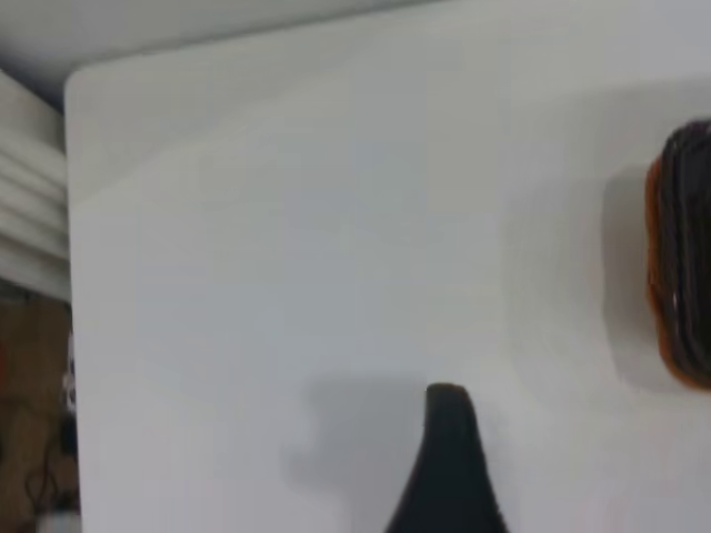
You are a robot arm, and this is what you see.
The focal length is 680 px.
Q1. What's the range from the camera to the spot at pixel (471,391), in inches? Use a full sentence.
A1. The spot at pixel (471,391) appears at a camera distance of 24.1 inches.

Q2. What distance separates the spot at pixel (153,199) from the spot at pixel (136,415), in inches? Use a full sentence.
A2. The straight-line distance between the spot at pixel (153,199) and the spot at pixel (136,415) is 8.3 inches.

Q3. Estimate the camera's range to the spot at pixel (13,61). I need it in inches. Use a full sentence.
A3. The spot at pixel (13,61) is at a depth of 27.4 inches.

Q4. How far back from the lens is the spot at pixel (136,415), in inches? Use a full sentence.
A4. From the lens, the spot at pixel (136,415) is about 25.2 inches away.

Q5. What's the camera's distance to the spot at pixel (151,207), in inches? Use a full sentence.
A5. Relative to the camera, the spot at pixel (151,207) sits at a depth of 26.8 inches.

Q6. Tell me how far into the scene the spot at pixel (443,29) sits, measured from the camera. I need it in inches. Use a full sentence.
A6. The scene depth at the spot at pixel (443,29) is 27.1 inches.

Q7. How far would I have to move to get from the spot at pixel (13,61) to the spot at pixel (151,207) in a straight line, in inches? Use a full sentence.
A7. Measured point to point, the spot at pixel (13,61) and the spot at pixel (151,207) are 8.2 inches apart.

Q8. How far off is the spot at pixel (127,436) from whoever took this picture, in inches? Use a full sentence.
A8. The spot at pixel (127,436) has a depth from the camera of 25.0 inches.

